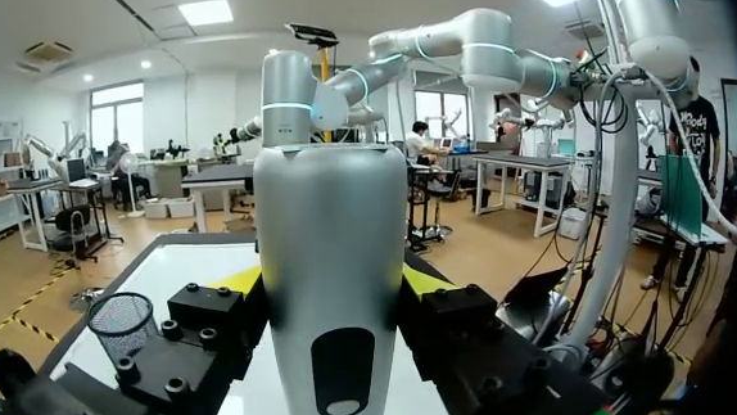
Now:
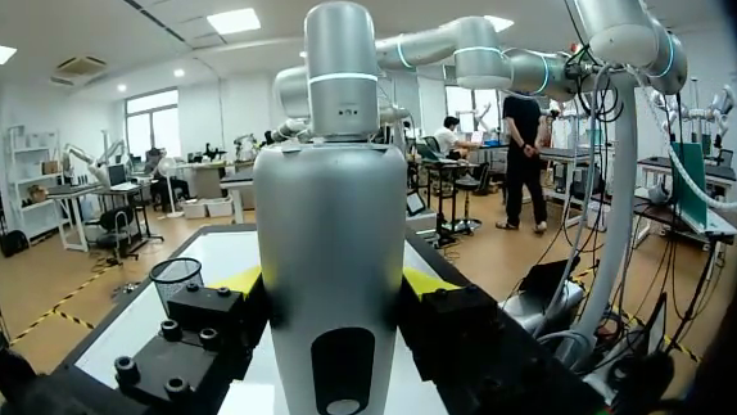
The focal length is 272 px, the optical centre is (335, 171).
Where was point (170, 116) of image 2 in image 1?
[134, 109]
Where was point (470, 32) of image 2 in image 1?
[485, 26]
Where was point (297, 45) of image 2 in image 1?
[268, 41]
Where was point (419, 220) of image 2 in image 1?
hidden
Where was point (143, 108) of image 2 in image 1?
[108, 100]
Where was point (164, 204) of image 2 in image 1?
[126, 203]
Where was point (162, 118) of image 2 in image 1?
[126, 112]
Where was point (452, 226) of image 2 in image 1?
[422, 233]
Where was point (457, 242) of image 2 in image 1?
[428, 249]
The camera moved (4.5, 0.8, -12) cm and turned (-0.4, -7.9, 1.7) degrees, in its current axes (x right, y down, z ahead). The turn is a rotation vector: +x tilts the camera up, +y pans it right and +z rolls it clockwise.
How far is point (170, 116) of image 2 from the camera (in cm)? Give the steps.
Same point in image 1: (134, 109)
Lens distortion: too large to triangulate
Depth by eye ≈ 510.0 cm
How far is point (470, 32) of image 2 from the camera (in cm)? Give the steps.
Same point in image 1: (485, 26)
Lens distortion: too large to triangulate
Depth by eye ≈ 51.8 cm
